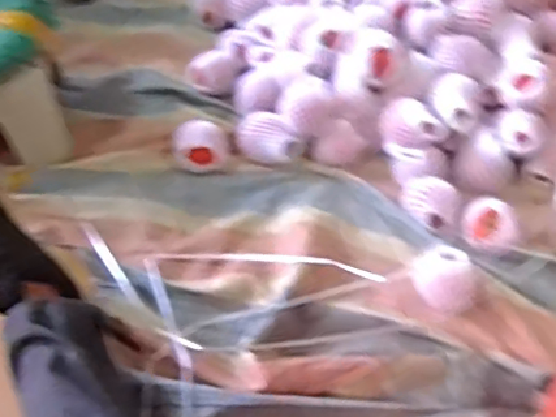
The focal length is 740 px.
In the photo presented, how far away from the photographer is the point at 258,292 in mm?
974

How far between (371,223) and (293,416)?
1.105ft

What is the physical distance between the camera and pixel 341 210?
3.599ft

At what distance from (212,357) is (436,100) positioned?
51.6 centimetres

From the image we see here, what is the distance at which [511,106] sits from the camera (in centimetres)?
114.4

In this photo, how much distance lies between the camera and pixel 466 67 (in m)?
1.162

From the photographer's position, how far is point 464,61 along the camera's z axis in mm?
1163

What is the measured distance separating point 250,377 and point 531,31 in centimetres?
69.3

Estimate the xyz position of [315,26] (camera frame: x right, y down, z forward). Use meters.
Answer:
(0.060, -0.293, 1.202)

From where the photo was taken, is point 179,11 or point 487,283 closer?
point 487,283

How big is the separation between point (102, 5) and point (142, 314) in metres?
0.725

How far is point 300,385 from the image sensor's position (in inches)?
35.86

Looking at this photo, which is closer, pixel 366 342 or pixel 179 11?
pixel 366 342

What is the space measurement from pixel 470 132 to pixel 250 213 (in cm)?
34.7

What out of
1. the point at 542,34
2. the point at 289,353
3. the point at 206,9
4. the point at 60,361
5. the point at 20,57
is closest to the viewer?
the point at 60,361

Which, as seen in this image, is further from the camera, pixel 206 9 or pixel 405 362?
pixel 206 9

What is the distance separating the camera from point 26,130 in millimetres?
1062

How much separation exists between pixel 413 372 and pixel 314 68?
49.9 centimetres

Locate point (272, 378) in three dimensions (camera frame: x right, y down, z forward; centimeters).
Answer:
(-0.7, 21.1, 90.7)

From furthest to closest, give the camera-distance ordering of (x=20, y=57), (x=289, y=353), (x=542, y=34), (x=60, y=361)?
(x=542, y=34) > (x=20, y=57) > (x=289, y=353) > (x=60, y=361)

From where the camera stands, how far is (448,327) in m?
0.972

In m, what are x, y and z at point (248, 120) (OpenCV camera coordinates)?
(-0.048, -0.140, 1.176)

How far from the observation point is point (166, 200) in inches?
41.85
